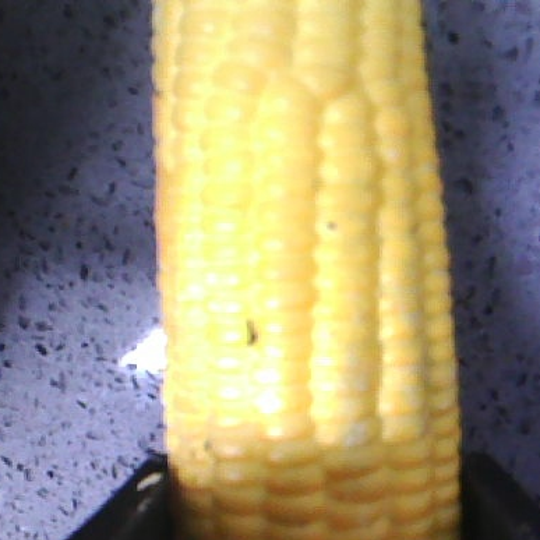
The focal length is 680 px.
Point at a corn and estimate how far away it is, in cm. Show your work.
Location: (307, 278)
Edge pixels: (168, 341), (452, 328)
Apparent span = √((452 - 168)² + (341 - 328)²) = 284 px
True span ≈ 4.0 cm
Distance from the camera = focal length × true span / apparent span = 680 × 4.0 / 284 = 9.6 cm
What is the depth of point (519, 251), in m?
0.13
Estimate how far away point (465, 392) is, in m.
0.13
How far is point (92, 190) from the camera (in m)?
0.14
